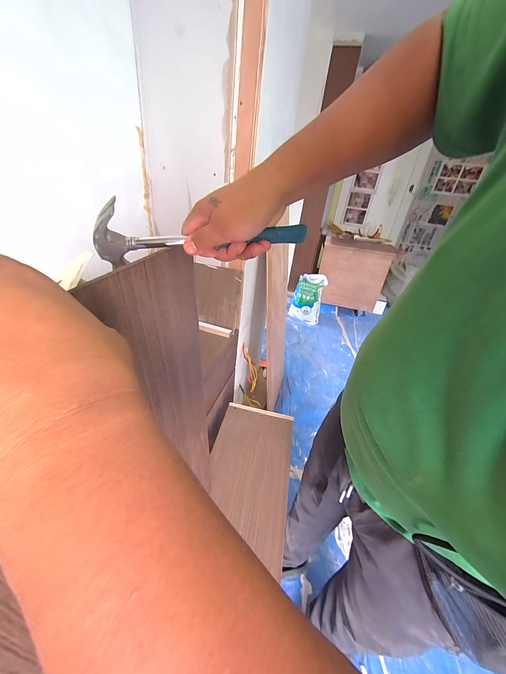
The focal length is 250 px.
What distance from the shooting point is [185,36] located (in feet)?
2.125

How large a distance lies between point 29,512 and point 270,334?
3.798 ft

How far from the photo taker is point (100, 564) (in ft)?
0.230

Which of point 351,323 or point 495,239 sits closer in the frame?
point 495,239

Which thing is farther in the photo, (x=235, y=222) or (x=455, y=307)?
(x=235, y=222)

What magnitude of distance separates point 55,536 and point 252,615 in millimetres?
65

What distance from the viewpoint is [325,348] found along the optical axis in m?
2.253

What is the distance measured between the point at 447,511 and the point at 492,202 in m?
0.226

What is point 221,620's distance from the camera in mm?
74

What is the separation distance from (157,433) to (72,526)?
0.036m

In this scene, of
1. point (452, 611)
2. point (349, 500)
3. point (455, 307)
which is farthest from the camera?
point (349, 500)

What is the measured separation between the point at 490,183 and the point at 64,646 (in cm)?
29.2

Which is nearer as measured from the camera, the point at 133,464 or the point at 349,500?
the point at 133,464

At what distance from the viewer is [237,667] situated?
0.232 ft

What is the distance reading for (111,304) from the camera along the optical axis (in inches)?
8.48

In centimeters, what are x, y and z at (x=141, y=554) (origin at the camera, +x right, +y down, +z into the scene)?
(-3.3, 6.4, 7.4)

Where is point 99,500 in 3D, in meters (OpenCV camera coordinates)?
(-0.047, 0.050, 0.077)

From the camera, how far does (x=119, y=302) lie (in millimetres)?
225

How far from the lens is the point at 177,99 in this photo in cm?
74.1

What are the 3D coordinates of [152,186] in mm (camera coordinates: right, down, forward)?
(-338, -504, 844)

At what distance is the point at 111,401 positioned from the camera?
9.8 cm

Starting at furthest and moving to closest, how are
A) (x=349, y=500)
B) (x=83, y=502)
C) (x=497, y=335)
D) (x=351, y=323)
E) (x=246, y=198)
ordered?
(x=351, y=323) > (x=349, y=500) > (x=246, y=198) > (x=497, y=335) > (x=83, y=502)

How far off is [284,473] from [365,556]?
1.169ft
